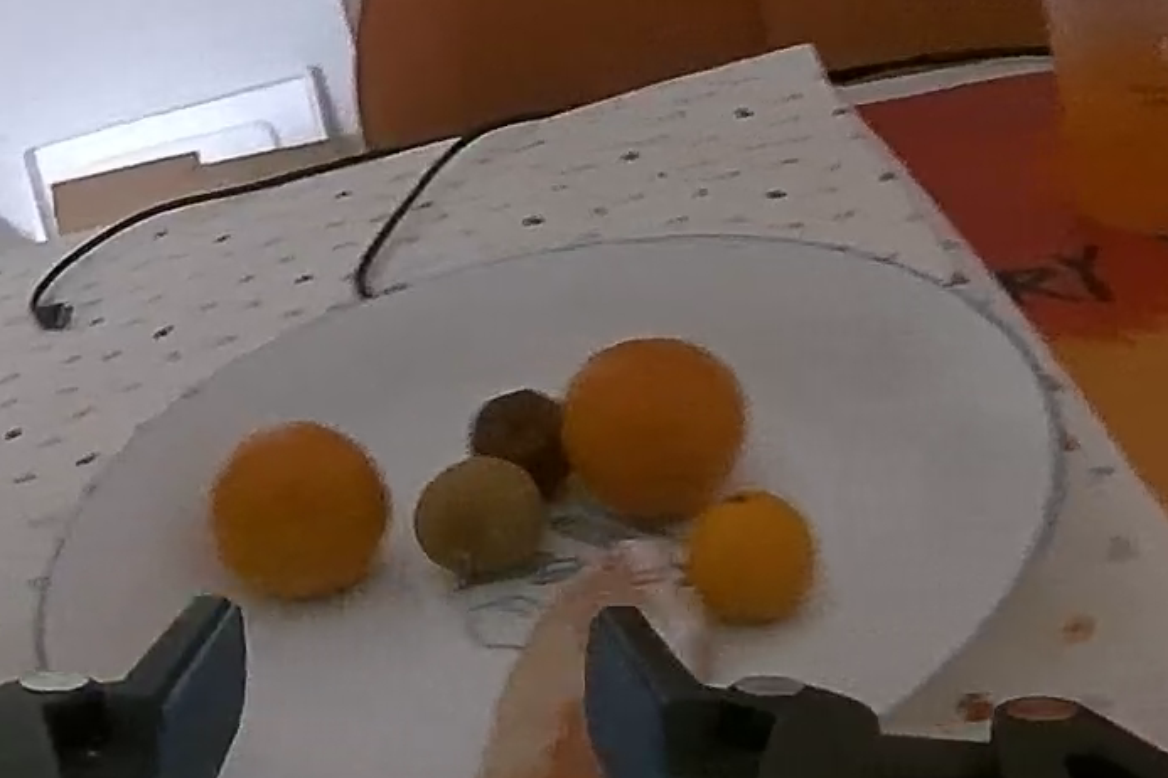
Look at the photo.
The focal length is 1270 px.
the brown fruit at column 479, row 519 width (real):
2.8 cm
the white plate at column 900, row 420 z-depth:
25.3 cm
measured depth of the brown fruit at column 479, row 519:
26.4 cm
